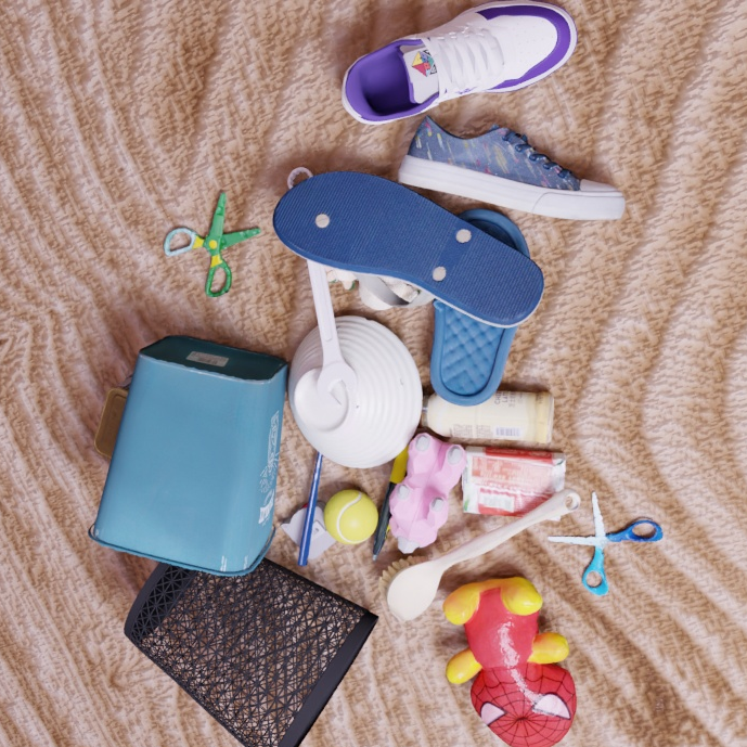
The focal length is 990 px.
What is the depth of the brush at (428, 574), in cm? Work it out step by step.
Edge pixels: (388, 610), (567, 489)
True size parallel to the image plane ≈ 24.7 cm
Apparent size = sqrt((567 - 388)^2 + (610 - 489)^2) = 216 px
Distance from the camera = focal length * true size / apparent size = 990 * 24.7 / 216 = 113.2 cm
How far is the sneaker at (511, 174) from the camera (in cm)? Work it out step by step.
Edge pixels: (407, 149), (625, 199)
True size parallel to the image plane ≈ 22.8 cm
Apparent size = sqrt((625 - 407)^2 + (199 - 149)^2) = 224 px
Distance from the camera = focal length * true size / apparent size = 990 * 22.8 / 224 = 100.8 cm
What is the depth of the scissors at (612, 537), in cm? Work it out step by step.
Edge pixels: (584, 588), (652, 520)
True size parallel to the image plane ≈ 11.1 cm
Apparent size = sqrt((652 - 584)^2 + (588 - 520)^2) = 96 px
Distance from the camera = focal length * true size / apparent size = 990 * 11.1 / 96 = 114.5 cm
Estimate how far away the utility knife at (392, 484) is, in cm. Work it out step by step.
Edge pixels: (406, 446), (373, 561)
True size parallel to the image plane ≈ 14.3 cm
Apparent size = sqrt((406 - 373)^2 + (561 - 446)^2) = 120 px
Distance from the camera = focal length * true size / apparent size = 990 * 14.3 / 120 = 118.0 cm
